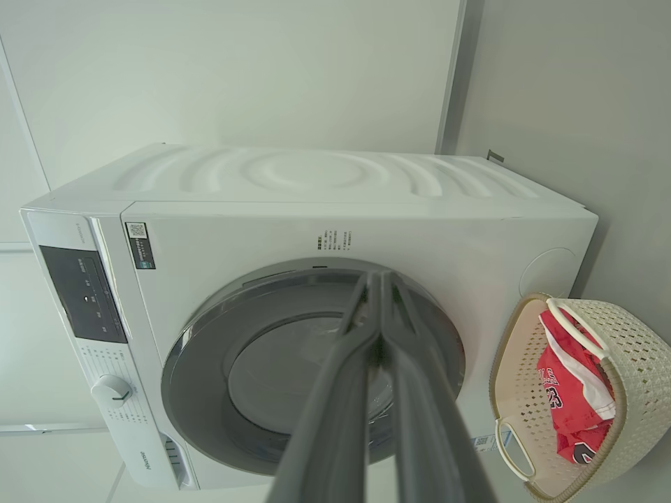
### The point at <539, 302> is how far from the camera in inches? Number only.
16.1

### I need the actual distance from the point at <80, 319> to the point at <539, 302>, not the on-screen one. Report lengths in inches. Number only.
22.0

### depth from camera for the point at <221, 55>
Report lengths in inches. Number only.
32.4

